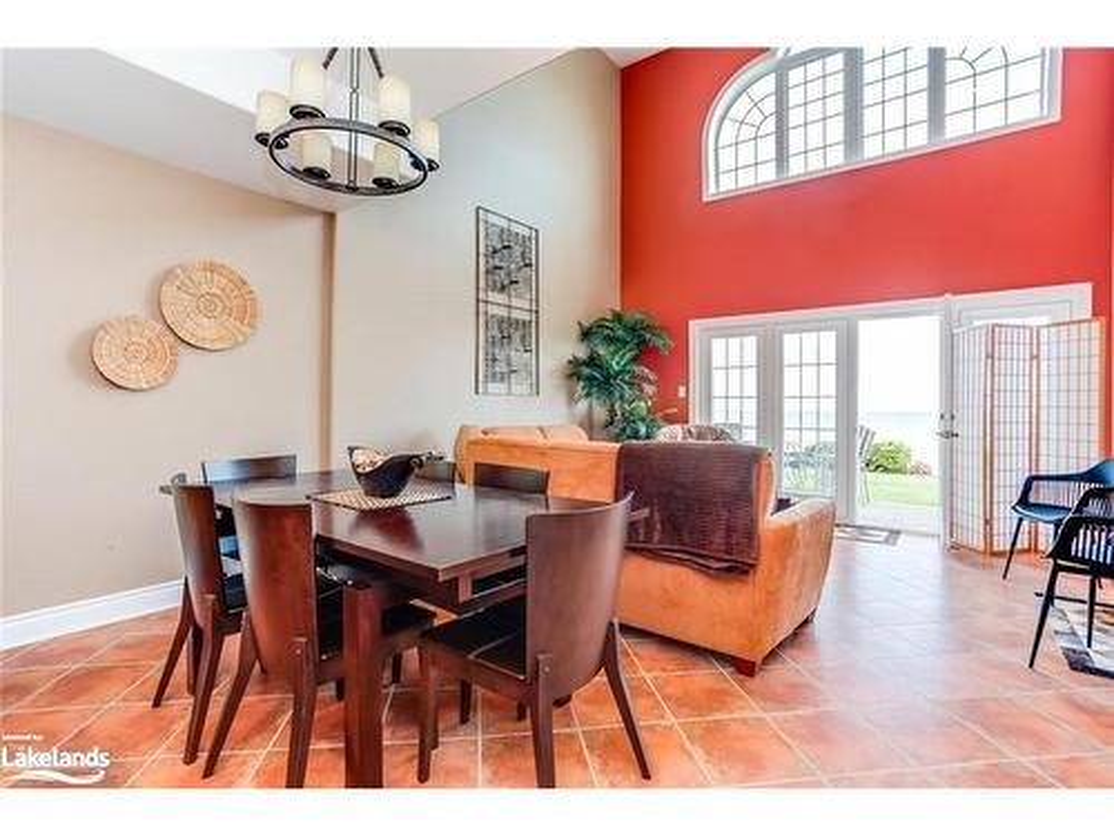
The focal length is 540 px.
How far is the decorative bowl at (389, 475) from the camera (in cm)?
202.3
